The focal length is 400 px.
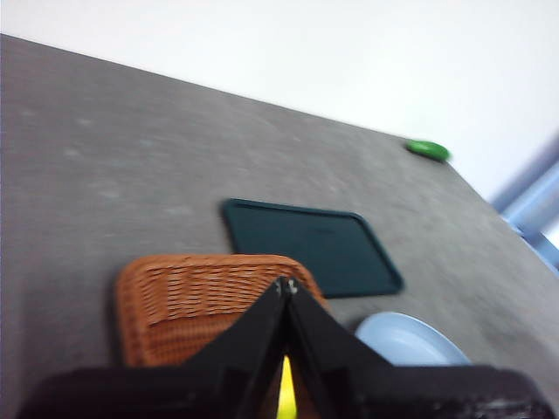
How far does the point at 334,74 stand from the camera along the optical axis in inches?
34.45

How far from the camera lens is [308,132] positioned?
85.4 centimetres

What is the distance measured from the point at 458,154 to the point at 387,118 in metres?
0.327

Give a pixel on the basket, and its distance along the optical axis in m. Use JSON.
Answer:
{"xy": [193, 301], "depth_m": 0.376}

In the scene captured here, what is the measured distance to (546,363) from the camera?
62.7cm

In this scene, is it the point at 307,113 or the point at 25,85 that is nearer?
the point at 25,85

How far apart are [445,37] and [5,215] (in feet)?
2.992

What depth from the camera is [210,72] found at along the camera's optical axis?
0.765 m

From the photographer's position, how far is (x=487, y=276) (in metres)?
0.754

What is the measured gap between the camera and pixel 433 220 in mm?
821

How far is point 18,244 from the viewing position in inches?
14.29

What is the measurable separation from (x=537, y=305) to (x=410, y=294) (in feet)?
1.139

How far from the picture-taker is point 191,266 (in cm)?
35.7

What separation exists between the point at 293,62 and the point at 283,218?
39.7cm

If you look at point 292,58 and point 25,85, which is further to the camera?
point 292,58

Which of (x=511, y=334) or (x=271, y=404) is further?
(x=511, y=334)

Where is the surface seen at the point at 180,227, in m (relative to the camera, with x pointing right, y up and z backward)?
(-0.126, -0.021, -0.473)

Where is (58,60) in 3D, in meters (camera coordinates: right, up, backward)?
(-0.349, 0.229, -0.610)
